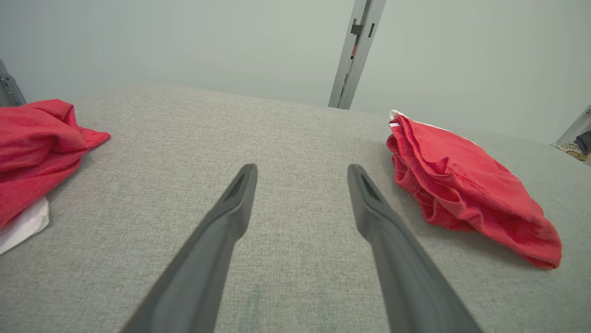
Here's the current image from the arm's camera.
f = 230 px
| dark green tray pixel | not found |
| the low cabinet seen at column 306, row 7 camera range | not in view |
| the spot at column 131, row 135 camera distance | 26.3 cm |
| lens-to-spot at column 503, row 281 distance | 18.9 cm |
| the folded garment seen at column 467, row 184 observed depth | 19.0 cm |
